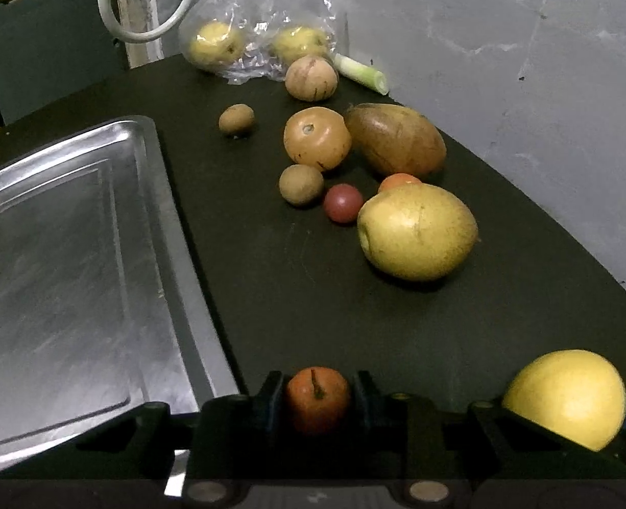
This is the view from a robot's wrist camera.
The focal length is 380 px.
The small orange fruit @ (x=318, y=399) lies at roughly 128 millimetres from the camera.
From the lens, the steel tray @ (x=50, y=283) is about 196 millimetres away.
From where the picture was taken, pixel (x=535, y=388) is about 131 millimetres away.
